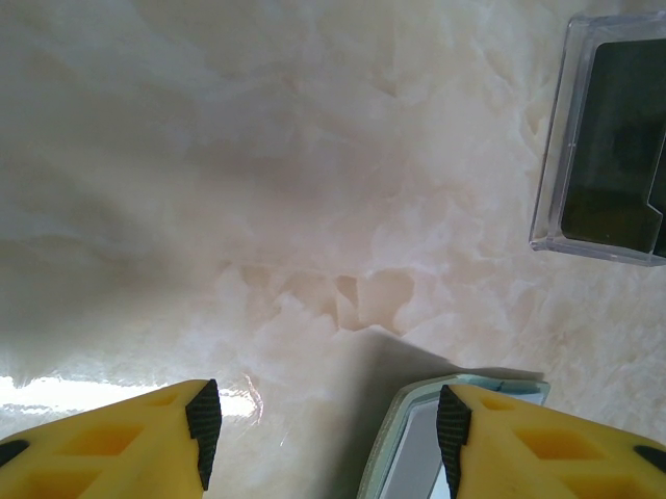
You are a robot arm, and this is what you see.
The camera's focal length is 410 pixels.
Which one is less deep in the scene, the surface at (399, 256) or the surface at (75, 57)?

surface at (75, 57)

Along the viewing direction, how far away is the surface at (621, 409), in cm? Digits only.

34.9

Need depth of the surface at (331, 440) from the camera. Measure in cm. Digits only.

16.6

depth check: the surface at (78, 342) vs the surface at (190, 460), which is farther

surface at (78, 342)

